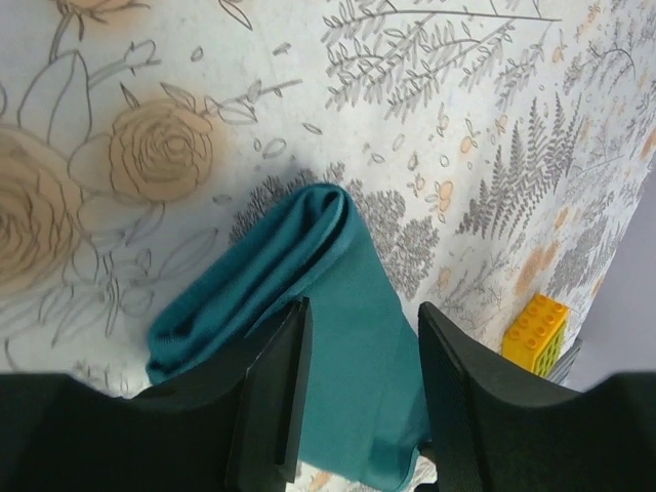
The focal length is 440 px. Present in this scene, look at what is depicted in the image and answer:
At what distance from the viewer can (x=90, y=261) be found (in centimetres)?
11.4

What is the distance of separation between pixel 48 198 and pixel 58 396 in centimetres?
7.9

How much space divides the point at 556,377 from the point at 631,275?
21.4 centimetres

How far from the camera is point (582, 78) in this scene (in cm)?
27.5

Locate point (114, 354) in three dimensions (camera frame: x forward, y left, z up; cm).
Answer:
(12.9, 6.0, -3.0)

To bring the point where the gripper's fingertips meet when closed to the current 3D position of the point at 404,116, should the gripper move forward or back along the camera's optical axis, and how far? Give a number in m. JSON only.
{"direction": "forward", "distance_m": 0.022}

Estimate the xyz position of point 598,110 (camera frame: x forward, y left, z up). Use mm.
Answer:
(321, -208, 105)

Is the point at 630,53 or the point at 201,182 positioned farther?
the point at 630,53

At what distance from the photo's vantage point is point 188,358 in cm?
13.5

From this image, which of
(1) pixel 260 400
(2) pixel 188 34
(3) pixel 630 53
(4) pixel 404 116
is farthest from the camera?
(3) pixel 630 53

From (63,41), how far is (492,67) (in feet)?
0.563

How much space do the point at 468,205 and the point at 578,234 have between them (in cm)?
26.5

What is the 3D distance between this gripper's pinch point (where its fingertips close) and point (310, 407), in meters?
0.068

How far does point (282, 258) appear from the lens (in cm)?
14.5

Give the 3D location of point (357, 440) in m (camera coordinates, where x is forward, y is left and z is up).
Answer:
(0.235, -0.016, -0.105)

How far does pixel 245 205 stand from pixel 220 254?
1.7 centimetres

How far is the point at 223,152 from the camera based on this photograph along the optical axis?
12.5 cm

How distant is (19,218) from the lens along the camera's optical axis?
0.100 m

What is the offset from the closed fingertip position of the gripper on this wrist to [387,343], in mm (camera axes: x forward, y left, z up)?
(66, -18, -28)

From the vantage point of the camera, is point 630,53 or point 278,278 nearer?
point 278,278

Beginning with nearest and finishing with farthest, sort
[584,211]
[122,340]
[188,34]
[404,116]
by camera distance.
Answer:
[188,34] < [122,340] < [404,116] < [584,211]

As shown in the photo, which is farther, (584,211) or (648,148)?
(648,148)

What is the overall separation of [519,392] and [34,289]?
107 millimetres

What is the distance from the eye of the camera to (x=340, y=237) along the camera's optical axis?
150 millimetres

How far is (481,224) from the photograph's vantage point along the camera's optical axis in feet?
0.849

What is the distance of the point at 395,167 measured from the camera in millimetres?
180

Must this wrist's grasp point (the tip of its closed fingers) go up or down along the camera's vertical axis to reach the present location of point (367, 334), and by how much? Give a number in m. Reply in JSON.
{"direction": "down", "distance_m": 0.020}
